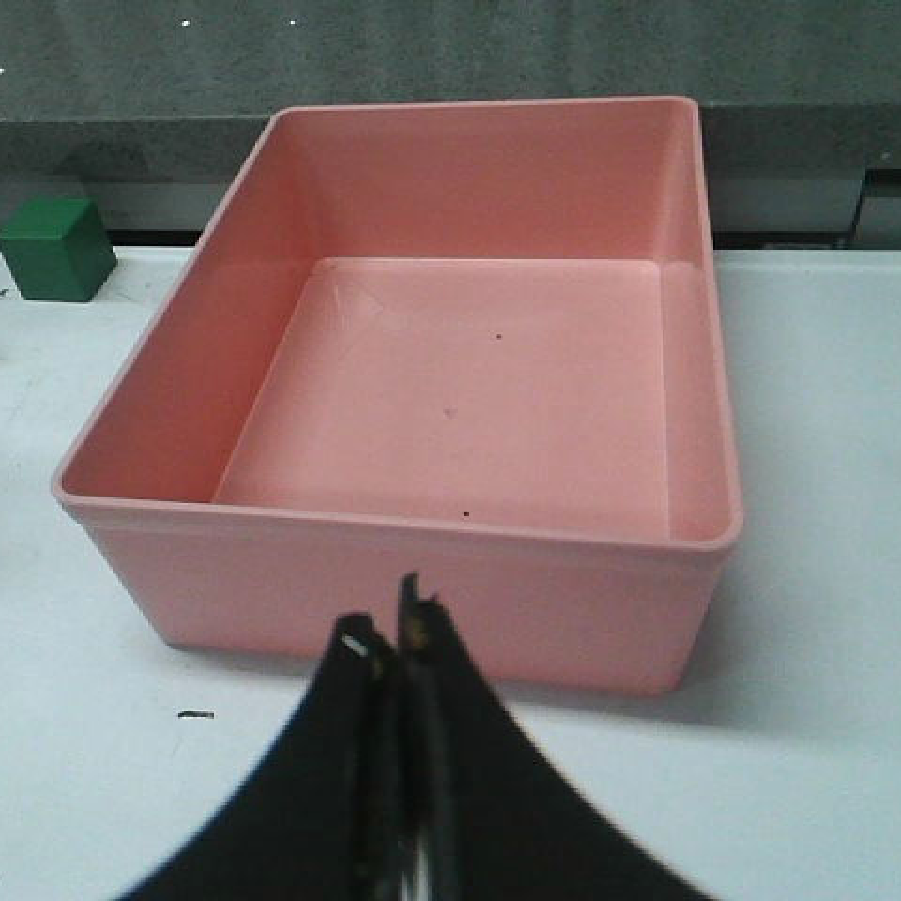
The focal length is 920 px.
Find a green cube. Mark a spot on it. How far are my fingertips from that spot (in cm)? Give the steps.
Where the fingertips would meet: at (400, 682), depth ≈ 11.7 cm
Green cube: at (55, 244), depth ≈ 58.1 cm
Ahead = object depth - fingertip depth = 58.1 - 11.7 = 46.4 cm
Right of the fingertips ≈ -20.4 cm
Down from the fingertips ≈ -14.7 cm
Total distance = √(ahead² + right² + down²) = √(46.4² + (-20.4)² + (-14.7)²) = 52.8 cm
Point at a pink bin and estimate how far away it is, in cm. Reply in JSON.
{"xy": [430, 355], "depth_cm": 52.5}
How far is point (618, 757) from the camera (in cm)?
34.6
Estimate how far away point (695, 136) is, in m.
0.474
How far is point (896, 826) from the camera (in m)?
0.318
